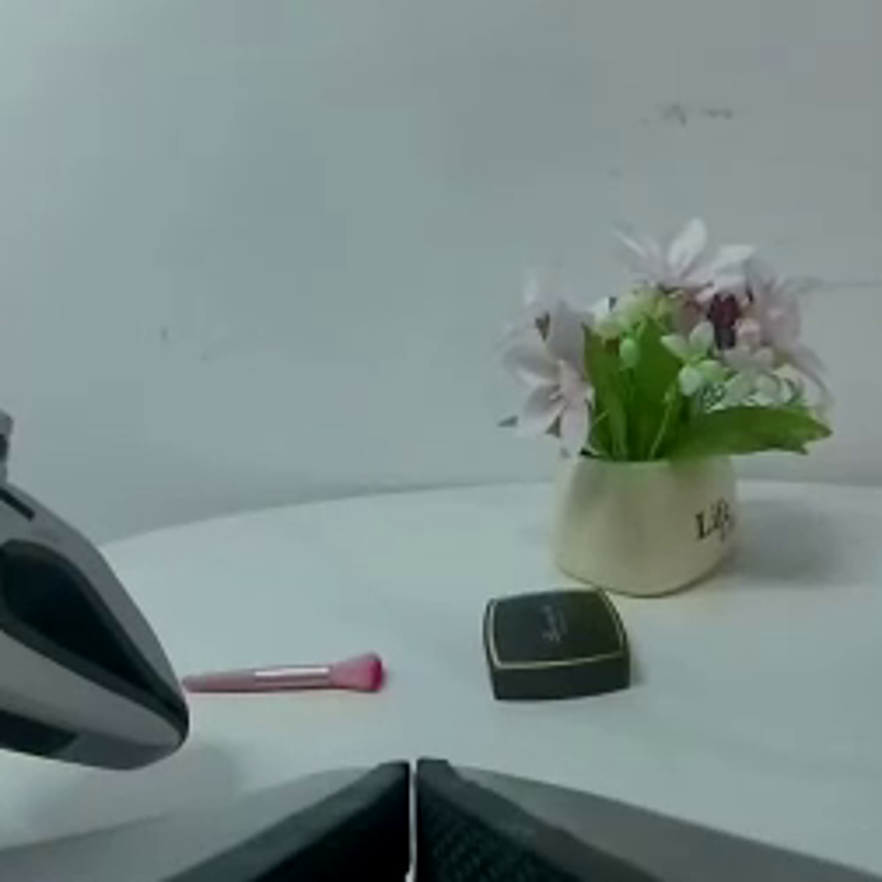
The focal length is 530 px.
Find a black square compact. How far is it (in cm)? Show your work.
Position in the image: (554, 645)
Opposite edges: (484, 650), (627, 638)
Size in pixels = √((627 − 484)² + (650 − 638)²) = 144 px
Actual size ≈ 6.4 cm
Distance = focal length × actual size / size in pixels = 530 × 6.4 / 144 = 23.6 cm
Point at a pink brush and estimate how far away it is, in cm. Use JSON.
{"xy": [288, 680], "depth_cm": 26.0}
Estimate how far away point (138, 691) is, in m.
0.163
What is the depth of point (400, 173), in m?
0.436
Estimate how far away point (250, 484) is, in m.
0.603
